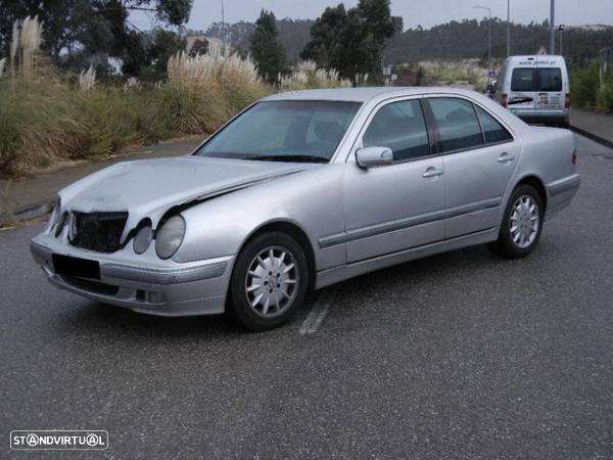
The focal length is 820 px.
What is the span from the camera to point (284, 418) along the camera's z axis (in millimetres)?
3844

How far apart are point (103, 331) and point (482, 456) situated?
266cm

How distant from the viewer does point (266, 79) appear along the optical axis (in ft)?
90.0

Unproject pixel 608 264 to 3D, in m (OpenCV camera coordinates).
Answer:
(2.51, 0.28, 6.81)

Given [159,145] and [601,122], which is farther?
[601,122]

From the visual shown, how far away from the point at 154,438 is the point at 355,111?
302 centimetres

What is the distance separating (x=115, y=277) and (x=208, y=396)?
1.02 m

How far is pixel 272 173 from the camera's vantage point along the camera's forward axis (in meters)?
5.32

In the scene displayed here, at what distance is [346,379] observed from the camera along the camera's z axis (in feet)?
14.1

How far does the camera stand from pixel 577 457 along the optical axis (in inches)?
136

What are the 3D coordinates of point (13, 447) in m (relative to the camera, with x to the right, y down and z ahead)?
(-1.28, 0.95, 3.57)

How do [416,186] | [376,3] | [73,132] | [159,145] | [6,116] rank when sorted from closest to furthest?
1. [416,186]
2. [6,116]
3. [73,132]
4. [159,145]
5. [376,3]

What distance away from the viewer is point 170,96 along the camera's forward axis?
1866cm

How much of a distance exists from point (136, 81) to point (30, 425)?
1691 centimetres

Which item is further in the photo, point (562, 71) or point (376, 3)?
point (376, 3)

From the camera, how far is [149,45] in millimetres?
29109

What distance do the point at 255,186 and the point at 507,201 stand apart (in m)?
2.55

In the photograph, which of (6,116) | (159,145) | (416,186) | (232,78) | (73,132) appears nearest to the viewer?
(416,186)

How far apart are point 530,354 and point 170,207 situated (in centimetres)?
224

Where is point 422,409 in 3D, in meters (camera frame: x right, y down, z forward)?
(0.56, 0.86, 3.92)

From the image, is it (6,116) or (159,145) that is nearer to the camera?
(6,116)

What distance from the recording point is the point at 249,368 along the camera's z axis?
4484 mm

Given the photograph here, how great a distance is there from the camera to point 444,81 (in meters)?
75.5
